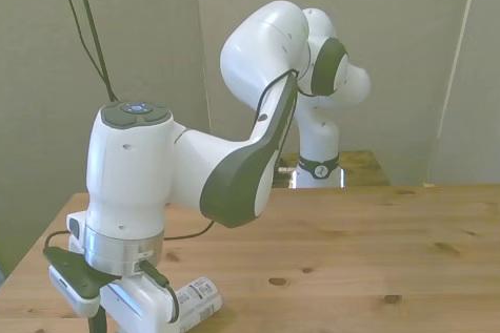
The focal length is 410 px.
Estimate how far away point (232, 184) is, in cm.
45.0
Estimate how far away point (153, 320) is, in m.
0.435
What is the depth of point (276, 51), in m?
0.586
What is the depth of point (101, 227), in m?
0.429
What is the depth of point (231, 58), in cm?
59.0
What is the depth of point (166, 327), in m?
0.450
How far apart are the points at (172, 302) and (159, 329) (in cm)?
3.8
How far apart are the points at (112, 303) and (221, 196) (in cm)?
18.6
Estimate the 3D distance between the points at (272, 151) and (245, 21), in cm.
23.7
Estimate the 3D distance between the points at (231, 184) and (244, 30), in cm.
27.5
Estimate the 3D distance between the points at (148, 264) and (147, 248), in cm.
2.0
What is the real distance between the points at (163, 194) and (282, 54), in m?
0.300
